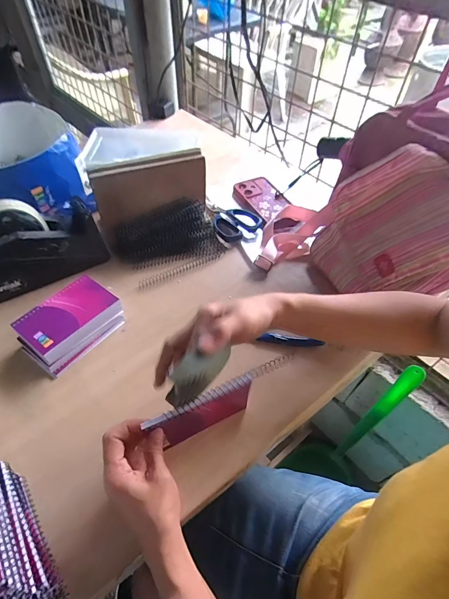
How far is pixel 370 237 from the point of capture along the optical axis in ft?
1.676

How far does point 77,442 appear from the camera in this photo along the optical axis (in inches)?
14.53

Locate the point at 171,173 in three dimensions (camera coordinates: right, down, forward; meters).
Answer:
(-0.094, -0.199, 0.613)

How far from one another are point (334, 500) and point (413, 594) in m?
0.335

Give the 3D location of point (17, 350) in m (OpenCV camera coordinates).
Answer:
(-0.306, 0.081, 0.456)

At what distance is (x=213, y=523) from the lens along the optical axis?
1.527 feet

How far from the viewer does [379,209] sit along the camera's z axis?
51.4 cm

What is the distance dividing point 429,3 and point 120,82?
990mm

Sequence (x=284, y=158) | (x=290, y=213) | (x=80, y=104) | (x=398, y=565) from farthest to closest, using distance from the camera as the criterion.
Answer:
1. (x=80, y=104)
2. (x=284, y=158)
3. (x=290, y=213)
4. (x=398, y=565)

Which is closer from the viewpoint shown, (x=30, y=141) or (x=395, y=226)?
(x=395, y=226)

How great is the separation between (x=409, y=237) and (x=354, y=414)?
693 mm

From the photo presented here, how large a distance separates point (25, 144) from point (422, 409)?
107.3 centimetres

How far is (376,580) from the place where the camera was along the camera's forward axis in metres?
0.174

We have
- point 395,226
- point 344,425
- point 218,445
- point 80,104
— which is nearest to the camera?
point 218,445

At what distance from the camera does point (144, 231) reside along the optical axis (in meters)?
0.587

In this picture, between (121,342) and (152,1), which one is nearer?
(121,342)

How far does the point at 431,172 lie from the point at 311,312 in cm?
28.5

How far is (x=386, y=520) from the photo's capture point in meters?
0.207

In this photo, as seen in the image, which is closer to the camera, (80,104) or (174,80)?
(174,80)

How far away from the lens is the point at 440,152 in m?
0.498

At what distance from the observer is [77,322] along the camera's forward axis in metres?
0.447

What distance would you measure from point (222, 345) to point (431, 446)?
87.3cm

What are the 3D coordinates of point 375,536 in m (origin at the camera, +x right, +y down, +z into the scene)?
(0.107, 0.169, 0.203)
